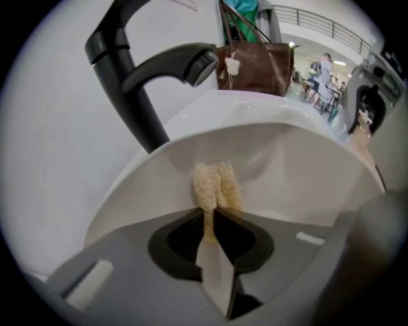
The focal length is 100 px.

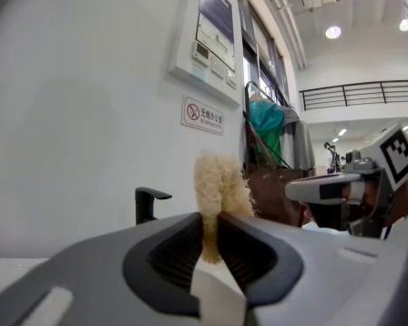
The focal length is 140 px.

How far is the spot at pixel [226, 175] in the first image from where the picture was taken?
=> About 11.1 cm
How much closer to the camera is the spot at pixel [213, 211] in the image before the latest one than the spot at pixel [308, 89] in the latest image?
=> 351.6 cm
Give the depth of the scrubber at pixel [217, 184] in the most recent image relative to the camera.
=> About 10.8 cm
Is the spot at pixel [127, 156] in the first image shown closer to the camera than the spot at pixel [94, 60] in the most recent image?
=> Yes
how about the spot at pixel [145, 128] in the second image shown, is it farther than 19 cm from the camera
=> Yes
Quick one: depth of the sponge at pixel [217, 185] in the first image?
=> About 10.8 cm
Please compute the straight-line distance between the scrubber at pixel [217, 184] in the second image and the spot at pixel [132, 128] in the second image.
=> About 33.1 cm
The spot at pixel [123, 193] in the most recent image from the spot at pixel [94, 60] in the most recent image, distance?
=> About 35.6 cm
